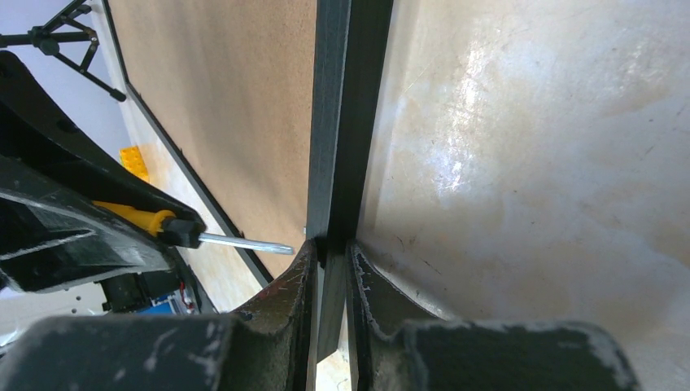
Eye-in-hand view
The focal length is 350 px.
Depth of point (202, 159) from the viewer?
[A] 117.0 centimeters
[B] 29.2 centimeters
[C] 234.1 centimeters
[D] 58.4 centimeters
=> B
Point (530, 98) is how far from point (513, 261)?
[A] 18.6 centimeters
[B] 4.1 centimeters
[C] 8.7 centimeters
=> B
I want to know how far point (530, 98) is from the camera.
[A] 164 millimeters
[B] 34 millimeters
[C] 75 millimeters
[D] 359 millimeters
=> C
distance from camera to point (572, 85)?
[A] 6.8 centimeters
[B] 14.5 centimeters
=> A
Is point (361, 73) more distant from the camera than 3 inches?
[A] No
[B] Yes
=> B
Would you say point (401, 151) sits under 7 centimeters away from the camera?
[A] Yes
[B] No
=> B
